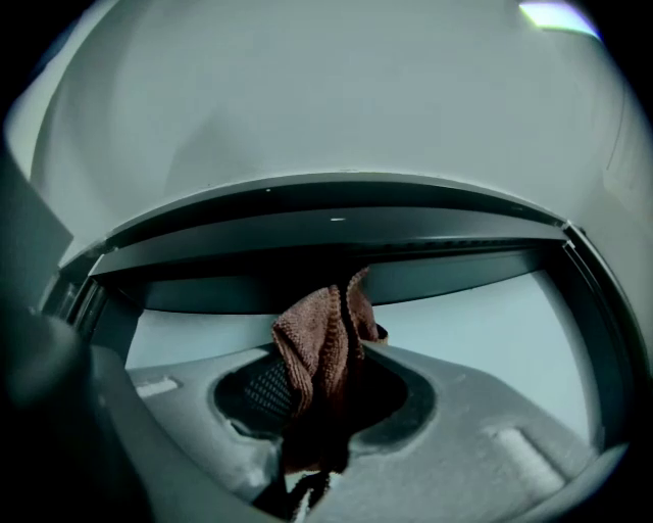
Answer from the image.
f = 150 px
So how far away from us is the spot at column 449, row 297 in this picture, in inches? The depth is 5.8 in.
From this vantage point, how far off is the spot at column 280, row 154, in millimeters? 122 mm, roughly.
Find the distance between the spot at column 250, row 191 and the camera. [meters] Its depth is about 0.109 m.
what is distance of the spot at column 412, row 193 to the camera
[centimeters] The camera is 11.5 cm from the spot at column 412, row 193.
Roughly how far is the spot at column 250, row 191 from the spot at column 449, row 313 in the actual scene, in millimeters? Best guess: 223 mm.
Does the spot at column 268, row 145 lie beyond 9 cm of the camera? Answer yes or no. Yes
